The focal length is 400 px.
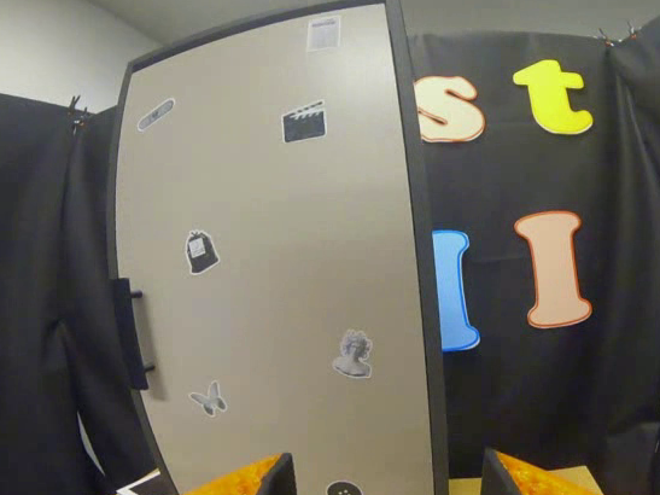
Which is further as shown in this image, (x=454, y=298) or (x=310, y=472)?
(x=454, y=298)

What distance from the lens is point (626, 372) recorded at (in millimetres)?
651

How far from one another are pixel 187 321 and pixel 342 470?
0.241m

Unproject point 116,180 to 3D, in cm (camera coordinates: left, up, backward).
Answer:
(28.4, 10.8, -45.2)

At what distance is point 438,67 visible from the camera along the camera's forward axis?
0.903 metres

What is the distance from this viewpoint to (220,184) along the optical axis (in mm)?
394

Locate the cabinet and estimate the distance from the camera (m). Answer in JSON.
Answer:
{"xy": [282, 301], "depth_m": 0.362}

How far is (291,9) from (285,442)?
22.30 inches

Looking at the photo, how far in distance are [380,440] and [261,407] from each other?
0.128 m

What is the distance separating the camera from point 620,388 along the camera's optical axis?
2.171ft

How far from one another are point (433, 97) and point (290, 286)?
30.21 inches

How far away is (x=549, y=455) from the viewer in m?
0.784

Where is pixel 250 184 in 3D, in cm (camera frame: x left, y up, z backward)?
(8.1, 7.3, -38.3)

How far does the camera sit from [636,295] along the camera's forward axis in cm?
65.5

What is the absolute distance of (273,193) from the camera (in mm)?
374

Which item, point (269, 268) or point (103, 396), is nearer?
point (269, 268)

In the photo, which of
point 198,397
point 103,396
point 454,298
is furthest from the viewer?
point 103,396

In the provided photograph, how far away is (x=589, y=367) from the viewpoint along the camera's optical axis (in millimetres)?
762
